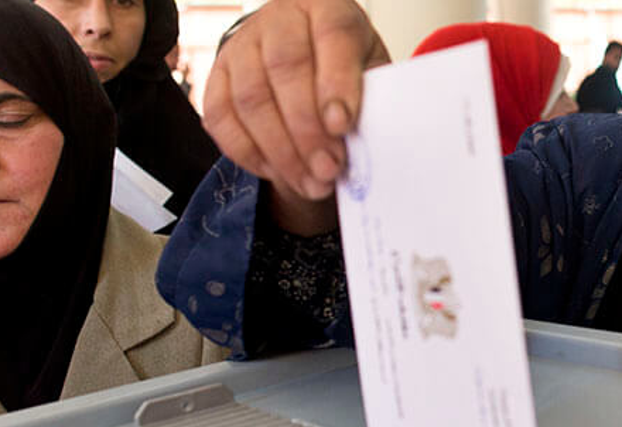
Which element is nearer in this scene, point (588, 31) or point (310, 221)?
point (310, 221)

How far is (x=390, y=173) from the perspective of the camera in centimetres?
53

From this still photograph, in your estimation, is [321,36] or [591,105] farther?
[591,105]

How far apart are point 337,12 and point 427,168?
0.25 metres

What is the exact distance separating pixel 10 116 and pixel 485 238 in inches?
40.4

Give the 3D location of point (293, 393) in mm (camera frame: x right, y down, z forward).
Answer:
(-14, 148, 818)

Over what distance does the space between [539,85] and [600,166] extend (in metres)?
1.64

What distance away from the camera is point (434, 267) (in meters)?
0.50

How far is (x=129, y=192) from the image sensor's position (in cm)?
200

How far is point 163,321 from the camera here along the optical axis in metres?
1.32

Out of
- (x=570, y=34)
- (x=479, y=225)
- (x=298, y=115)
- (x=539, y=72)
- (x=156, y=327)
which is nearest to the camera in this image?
(x=479, y=225)

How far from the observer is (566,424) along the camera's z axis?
658 mm

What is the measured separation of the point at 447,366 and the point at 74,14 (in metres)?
1.97

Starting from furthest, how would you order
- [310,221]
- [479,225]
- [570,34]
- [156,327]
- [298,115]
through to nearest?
[570,34]
[156,327]
[310,221]
[298,115]
[479,225]

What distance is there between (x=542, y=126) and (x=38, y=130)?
753 millimetres

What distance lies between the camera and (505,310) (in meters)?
0.46

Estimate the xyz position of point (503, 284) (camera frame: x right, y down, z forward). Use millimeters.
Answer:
(91, 34, 458)

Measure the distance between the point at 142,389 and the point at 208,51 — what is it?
16.1 meters

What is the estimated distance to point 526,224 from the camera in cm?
134

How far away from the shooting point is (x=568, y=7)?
63.7 ft

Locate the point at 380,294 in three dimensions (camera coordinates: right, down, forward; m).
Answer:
(0.04, 0.05, 0.55)

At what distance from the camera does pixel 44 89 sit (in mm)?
1376
